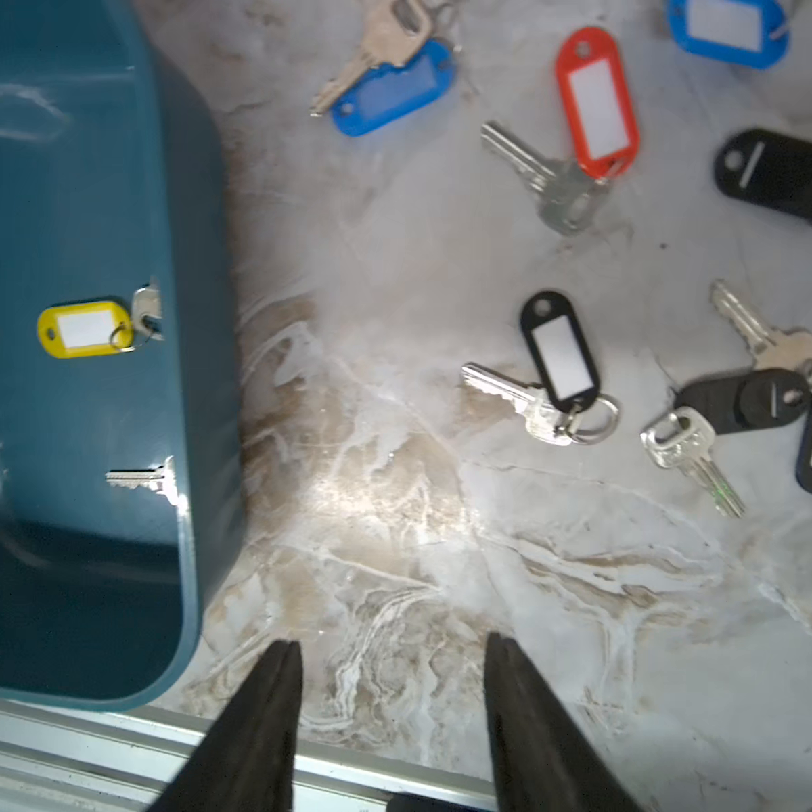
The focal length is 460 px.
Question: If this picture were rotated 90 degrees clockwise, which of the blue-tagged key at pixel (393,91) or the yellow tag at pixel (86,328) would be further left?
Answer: the yellow tag

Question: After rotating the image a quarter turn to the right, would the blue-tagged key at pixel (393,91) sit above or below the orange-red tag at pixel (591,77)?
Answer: above

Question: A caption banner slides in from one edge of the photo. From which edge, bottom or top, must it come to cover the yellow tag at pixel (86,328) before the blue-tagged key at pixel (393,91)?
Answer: bottom

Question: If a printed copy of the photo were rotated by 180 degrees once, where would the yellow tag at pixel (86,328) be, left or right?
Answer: right

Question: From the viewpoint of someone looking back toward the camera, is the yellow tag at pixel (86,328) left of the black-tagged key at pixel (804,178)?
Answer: no

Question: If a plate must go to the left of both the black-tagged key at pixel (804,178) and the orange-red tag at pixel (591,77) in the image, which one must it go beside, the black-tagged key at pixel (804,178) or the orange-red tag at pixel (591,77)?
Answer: the orange-red tag

